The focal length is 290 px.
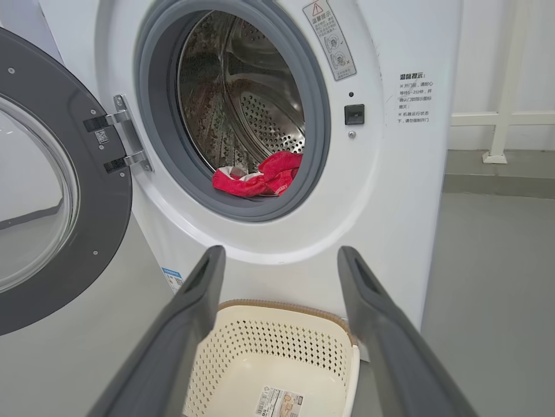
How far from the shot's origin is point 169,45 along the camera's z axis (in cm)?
45.0

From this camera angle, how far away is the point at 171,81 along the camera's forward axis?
51.6 centimetres

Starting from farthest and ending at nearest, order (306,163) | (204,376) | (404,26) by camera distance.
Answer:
1. (204,376)
2. (306,163)
3. (404,26)

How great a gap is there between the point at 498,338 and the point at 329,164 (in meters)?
0.52

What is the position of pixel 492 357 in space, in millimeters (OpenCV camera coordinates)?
(408, 280, 513)

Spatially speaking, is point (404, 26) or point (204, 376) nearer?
point (404, 26)

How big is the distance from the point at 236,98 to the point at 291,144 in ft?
0.67

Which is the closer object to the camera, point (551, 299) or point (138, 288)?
point (551, 299)

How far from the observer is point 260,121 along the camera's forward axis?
0.81 meters

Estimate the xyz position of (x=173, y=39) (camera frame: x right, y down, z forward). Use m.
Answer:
(-0.159, -0.255, 0.443)

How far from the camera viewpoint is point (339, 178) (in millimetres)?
383

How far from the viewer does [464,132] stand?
45.68 inches

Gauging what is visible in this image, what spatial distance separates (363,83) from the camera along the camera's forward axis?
1.042 ft

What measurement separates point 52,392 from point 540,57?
1.69 metres

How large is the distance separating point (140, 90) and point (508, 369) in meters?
0.81

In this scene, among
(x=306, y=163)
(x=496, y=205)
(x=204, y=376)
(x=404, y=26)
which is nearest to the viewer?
(x=404, y=26)

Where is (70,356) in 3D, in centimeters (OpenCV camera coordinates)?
(-53.4, 38.0, 67.8)

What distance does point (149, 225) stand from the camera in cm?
62.7

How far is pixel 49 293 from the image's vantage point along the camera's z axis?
45.9 cm

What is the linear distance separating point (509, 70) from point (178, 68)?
1.05 meters

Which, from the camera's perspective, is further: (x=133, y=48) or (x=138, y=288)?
(x=138, y=288)

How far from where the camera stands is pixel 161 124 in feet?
1.68

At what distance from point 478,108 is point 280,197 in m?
1.04
